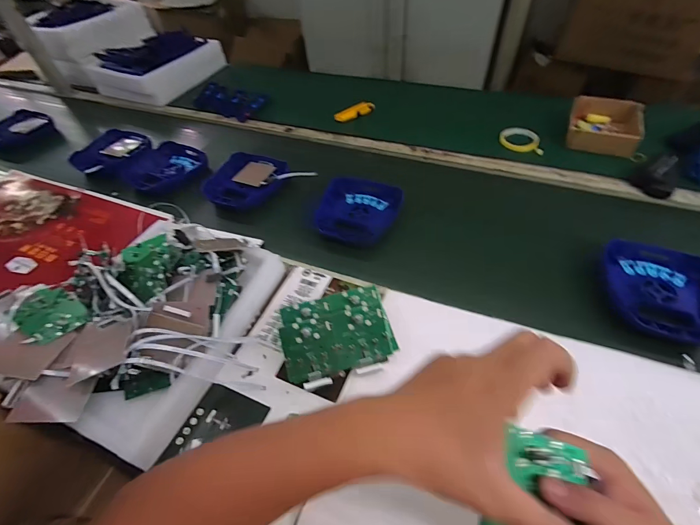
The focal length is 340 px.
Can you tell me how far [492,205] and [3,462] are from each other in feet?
2.98

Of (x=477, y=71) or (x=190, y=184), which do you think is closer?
(x=190, y=184)

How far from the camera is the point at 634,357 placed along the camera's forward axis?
482mm

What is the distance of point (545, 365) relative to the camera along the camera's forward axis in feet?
0.74

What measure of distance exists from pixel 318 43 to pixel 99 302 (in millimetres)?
1967

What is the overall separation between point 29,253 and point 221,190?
400 millimetres

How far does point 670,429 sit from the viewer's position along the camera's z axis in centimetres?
42.6

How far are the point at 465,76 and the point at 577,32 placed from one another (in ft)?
2.09

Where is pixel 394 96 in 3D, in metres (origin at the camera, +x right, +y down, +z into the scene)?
(0.125, -0.468, 0.963)

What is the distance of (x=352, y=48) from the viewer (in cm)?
188.9

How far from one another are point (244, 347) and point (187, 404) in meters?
0.11

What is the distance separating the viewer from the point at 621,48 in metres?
1.65

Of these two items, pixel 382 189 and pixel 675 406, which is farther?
pixel 382 189

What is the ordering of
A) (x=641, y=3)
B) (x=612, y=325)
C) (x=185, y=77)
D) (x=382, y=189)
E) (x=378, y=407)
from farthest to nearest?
(x=641, y=3), (x=185, y=77), (x=382, y=189), (x=612, y=325), (x=378, y=407)

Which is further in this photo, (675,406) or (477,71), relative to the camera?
(477,71)

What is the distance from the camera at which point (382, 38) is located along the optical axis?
5.902ft

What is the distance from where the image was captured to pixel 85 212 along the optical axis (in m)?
0.77

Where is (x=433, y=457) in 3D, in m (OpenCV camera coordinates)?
(0.056, 0.130, 0.229)

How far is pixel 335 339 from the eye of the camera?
0.48 m

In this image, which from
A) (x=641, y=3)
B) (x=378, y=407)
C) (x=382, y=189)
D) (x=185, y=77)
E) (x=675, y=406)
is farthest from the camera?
(x=641, y=3)

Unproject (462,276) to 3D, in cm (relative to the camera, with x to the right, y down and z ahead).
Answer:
(27.2, 3.3, 82.3)

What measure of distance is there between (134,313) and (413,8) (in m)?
1.89

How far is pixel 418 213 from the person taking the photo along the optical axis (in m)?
0.85
